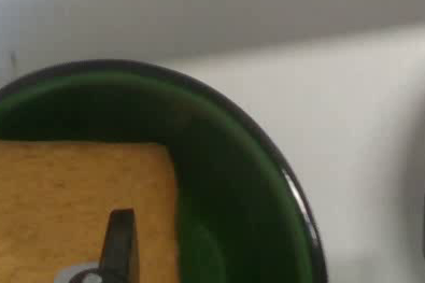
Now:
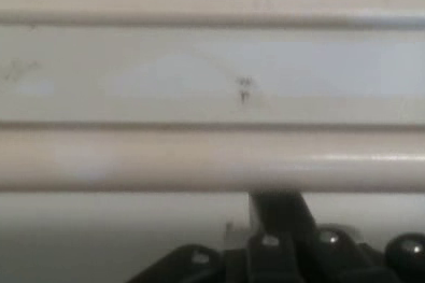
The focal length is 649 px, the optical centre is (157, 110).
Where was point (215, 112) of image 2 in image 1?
out of view
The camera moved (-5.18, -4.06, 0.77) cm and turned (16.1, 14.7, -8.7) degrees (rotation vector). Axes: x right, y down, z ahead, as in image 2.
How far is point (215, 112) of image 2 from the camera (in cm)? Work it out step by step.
In image 1: out of view, so can't triangulate
Estimated depth ≈ 32.0 cm
